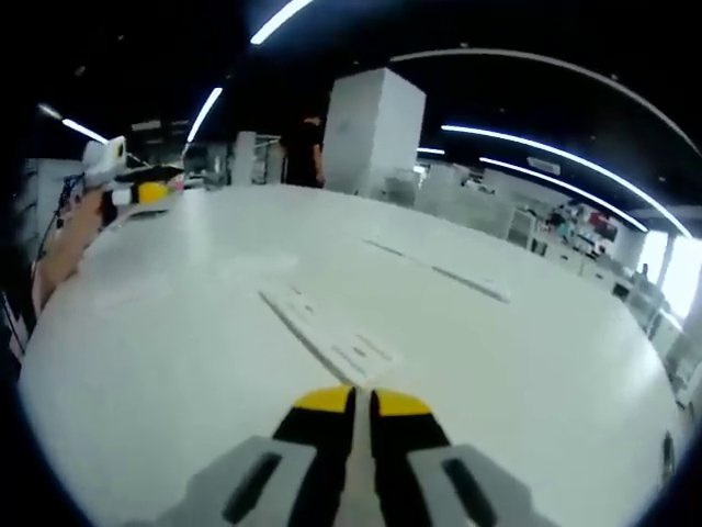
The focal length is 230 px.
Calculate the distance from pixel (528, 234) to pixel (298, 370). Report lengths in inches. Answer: 79.1 inches
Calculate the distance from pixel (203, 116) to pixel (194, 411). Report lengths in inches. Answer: 214.9 inches
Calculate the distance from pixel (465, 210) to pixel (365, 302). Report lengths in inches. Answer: 37.9 inches
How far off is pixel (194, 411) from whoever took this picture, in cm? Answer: 8.4 centimetres
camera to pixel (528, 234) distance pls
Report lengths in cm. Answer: 149.2 centimetres
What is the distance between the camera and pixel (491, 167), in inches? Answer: 149.4 inches
